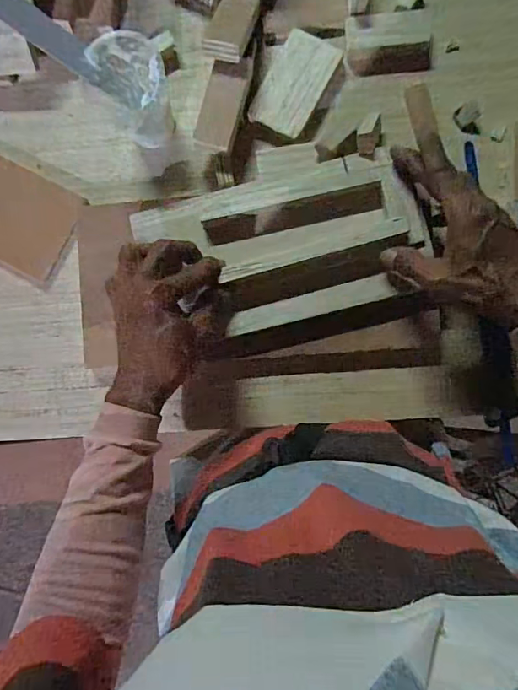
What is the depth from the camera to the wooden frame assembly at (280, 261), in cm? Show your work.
Edges: (133, 236), (407, 191)
Physical size across the view ≈ 24.9 cm
Apparent size = √((407 − 133)² + (236 − 191)²) = 278 px
Focal length ≈ 470 px
Depth = focal length × physical size ÷ apparent size = 470 × 24.9 ÷ 278 = 42.1 cm
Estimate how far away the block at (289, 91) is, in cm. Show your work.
Edges: (319, 38), (269, 129)
Physical size across the view ≈ 10.1 cm
Apparent size = √((319 − 269)² + (129 − 38)²) = 104 px
Depth = focal length × physical size ÷ apparent size = 470 × 10.1 ÷ 104 = 45.6 cm
